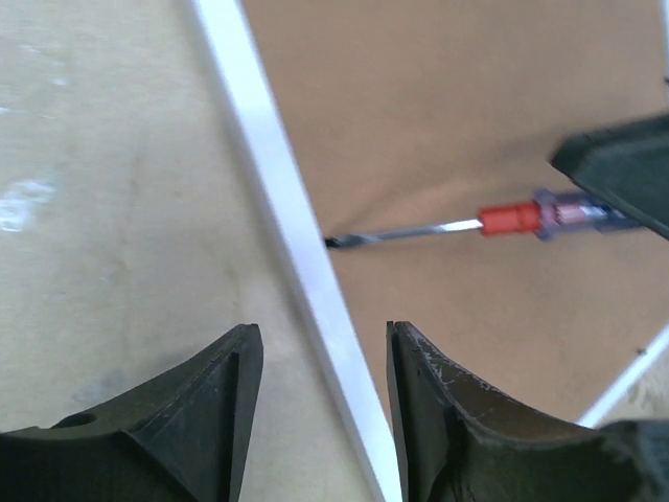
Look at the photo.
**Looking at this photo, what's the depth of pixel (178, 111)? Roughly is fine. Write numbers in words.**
Sixteen centimetres

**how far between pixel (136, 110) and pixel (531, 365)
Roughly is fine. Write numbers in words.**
Twenty-five centimetres

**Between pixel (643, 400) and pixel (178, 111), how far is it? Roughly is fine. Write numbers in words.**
Forty-two centimetres

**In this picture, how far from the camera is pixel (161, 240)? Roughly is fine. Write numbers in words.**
Sixteen centimetres

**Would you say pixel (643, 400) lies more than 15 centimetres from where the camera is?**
Yes

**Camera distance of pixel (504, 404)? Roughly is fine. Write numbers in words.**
Eight centimetres

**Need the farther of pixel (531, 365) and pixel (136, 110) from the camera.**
Pixel (531, 365)

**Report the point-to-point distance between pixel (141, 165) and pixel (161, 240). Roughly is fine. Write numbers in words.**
Three centimetres

